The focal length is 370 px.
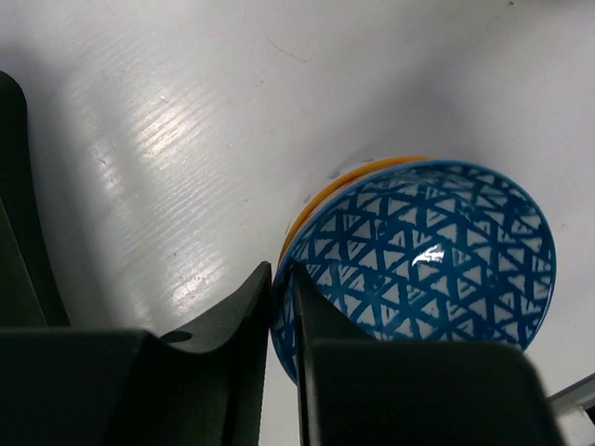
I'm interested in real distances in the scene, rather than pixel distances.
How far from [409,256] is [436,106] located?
0.080 meters

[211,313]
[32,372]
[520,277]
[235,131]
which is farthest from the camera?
[235,131]

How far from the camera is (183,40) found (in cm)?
17.3

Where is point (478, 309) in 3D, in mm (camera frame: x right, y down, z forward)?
(86, 40, 171)

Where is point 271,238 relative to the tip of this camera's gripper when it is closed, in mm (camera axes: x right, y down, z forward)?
(-8, -10, 58)

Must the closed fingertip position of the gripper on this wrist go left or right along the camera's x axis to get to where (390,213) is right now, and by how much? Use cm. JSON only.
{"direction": "right", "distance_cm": 5.1}

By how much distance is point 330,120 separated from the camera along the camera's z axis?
0.189 meters

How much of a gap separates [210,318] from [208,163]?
12.1cm

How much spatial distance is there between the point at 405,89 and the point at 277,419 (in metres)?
0.224

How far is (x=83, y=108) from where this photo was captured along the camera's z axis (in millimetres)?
179

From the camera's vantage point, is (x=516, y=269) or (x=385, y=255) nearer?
(x=516, y=269)

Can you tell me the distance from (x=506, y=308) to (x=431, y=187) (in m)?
0.065

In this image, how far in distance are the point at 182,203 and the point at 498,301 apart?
0.165 metres

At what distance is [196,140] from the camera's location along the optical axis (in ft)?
0.616

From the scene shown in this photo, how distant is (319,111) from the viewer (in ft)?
0.613

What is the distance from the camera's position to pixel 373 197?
0.549ft

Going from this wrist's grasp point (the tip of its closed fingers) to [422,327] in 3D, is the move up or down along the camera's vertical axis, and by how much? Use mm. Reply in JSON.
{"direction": "down", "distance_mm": 34}

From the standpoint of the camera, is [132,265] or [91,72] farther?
[132,265]

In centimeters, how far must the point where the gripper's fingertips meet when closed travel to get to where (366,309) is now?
6.1

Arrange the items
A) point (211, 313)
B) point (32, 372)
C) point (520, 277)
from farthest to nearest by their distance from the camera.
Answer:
1. point (520, 277)
2. point (211, 313)
3. point (32, 372)

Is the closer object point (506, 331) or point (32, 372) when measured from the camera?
point (32, 372)

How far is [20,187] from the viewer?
167 millimetres

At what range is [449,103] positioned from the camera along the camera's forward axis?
0.622 feet

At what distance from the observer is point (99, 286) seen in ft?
0.688

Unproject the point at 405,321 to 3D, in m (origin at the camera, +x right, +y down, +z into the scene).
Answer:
(0.056, 0.049, 0.185)

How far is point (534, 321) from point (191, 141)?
181 mm

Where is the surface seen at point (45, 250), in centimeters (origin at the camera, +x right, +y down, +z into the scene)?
(-12.5, 1.2, 18.0)
